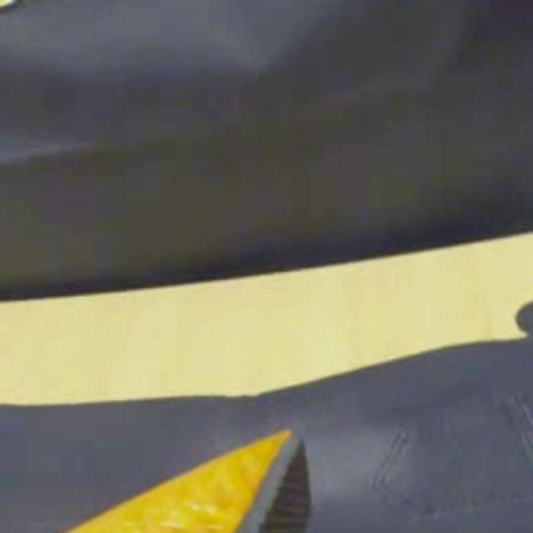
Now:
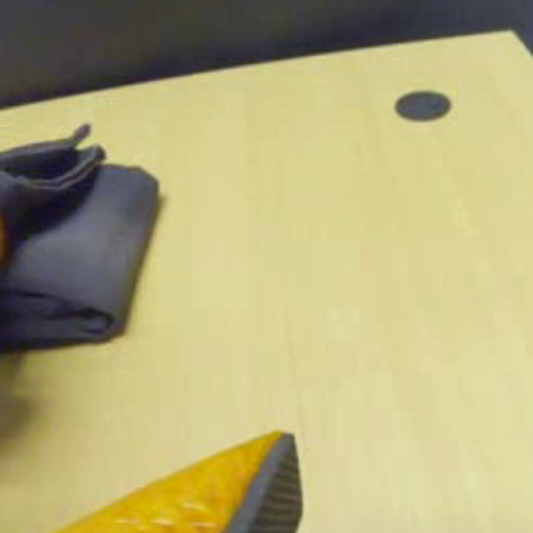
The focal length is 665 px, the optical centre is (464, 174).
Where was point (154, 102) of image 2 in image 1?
[249, 293]
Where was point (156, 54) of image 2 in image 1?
[246, 246]
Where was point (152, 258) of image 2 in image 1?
hidden
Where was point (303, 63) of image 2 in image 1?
[412, 257]
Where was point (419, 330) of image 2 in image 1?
out of view
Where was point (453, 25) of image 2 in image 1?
out of view
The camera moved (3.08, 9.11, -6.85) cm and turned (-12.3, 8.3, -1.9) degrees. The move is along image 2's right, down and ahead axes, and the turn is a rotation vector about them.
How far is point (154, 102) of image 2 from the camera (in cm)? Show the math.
Same point in image 1: (249, 293)
Lens distortion: too large to triangulate
Depth ≈ 65.5 cm
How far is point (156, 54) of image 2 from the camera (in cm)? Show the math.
Same point in image 1: (246, 246)
Lens distortion: too large to triangulate
Depth ≈ 68.6 cm
